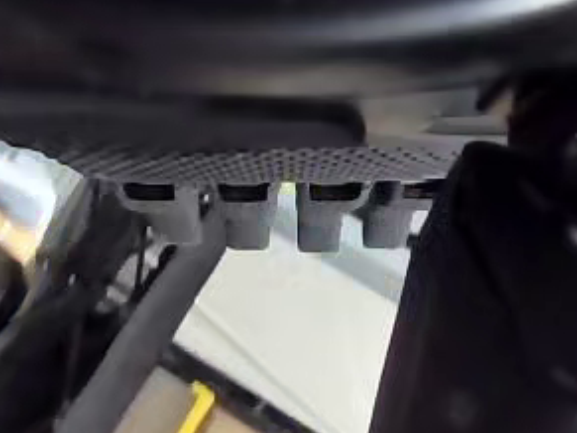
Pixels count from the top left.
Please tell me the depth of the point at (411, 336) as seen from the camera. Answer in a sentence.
The range from the camera to the point at (411, 336) is 0.056 m.

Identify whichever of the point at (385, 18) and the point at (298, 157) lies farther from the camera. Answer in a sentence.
Depth comparison of the point at (385, 18) and the point at (298, 157): the farther is the point at (298, 157).

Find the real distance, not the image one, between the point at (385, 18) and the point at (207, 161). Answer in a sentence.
The 3D distance between the point at (385, 18) and the point at (207, 161) comes to 0.039 m.

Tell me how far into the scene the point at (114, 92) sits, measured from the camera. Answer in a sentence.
In camera coordinates, the point at (114, 92) has a depth of 0.055 m.

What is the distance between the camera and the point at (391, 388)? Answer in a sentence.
From the viewpoint of this photo, the point at (391, 388) is 0.059 m away.

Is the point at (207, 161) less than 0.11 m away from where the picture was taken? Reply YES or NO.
YES

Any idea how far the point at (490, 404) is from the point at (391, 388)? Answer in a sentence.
The real-world distance between the point at (490, 404) and the point at (391, 388) is approximately 0.013 m.

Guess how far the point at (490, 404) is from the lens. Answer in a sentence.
The distance between the camera and the point at (490, 404) comes out to 0.048 m.

